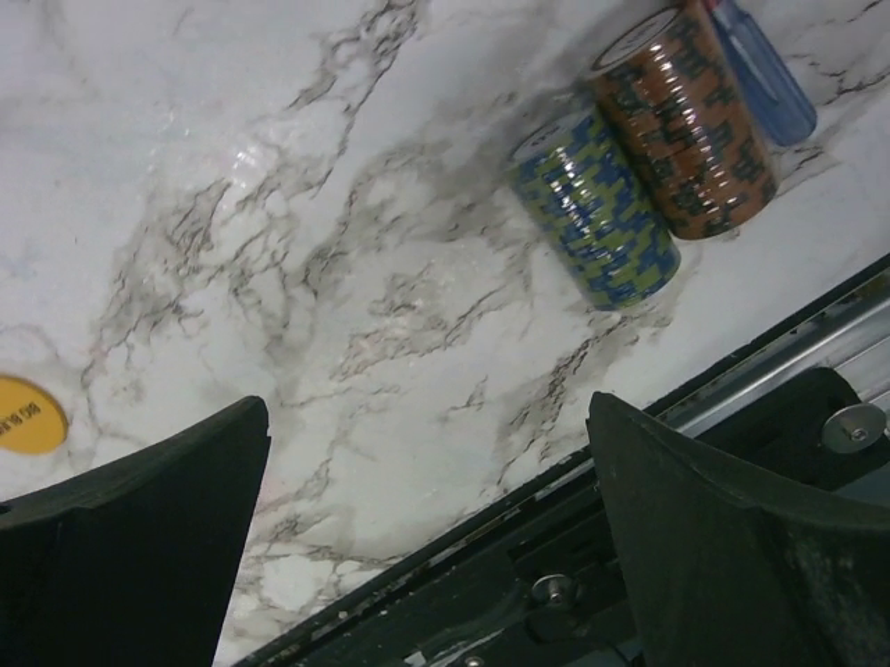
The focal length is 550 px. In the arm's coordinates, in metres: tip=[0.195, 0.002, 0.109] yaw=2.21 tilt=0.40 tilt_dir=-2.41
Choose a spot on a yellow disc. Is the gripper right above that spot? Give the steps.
Yellow disc: pixel (32, 417)
Spot straight below the gripper: (445, 278)
Gap right in the image ≈ -0.213 m
Gap up in the image ≈ -0.072 m
Image right, in the arm's axes = (cos(yaw), sin(yaw)) = (cos(2.21), sin(2.21)) = (-0.597, 0.803)
Image up, in the arm's axes = (-sin(yaw), cos(yaw)) = (-0.803, -0.597)
Move = gap right × image right + gap up × image up = -0.213 × (-0.597, 0.803) + (-0.072) × (-0.803, -0.597) = (0.185, -0.128) m
Target = tip + move = (0.195, 0.002) + (0.185, -0.128) = (0.380, -0.126) m
Distance to move = √(0.185² + (-0.128)²) = 0.225 m
Lined up (within 0.02 m)? 0.225 ≥ 0.02, so no
